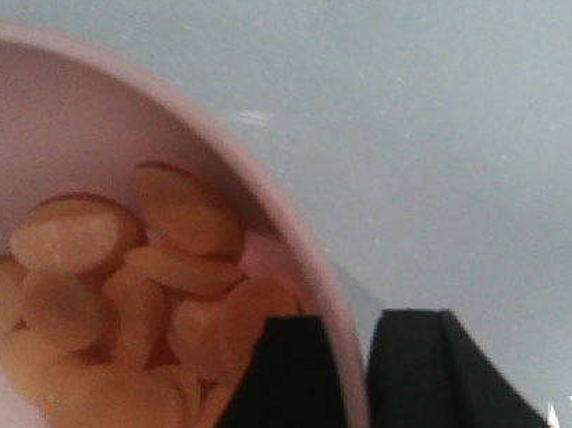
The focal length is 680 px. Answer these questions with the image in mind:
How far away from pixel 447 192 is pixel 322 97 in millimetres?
38

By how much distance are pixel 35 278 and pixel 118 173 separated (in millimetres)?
30

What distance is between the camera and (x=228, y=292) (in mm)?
151

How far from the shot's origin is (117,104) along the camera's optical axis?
137mm

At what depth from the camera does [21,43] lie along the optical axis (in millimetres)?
124

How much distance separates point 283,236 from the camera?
0.15 m

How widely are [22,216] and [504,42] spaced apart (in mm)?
117

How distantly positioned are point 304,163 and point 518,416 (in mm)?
96

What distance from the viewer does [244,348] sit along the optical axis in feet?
0.48

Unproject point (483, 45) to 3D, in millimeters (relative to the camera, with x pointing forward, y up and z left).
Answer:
(156, 40, -46)

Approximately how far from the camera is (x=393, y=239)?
164mm

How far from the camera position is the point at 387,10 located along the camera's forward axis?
161mm

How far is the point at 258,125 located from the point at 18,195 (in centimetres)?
5.6

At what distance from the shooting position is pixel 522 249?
0.16 metres

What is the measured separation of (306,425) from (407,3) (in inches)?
4.34

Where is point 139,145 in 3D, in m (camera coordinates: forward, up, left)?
(0.148, 0.015, 0.031)

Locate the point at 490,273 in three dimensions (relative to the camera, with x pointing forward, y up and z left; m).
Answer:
(0.159, -0.014, -0.048)

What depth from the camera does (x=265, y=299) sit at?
0.15 meters
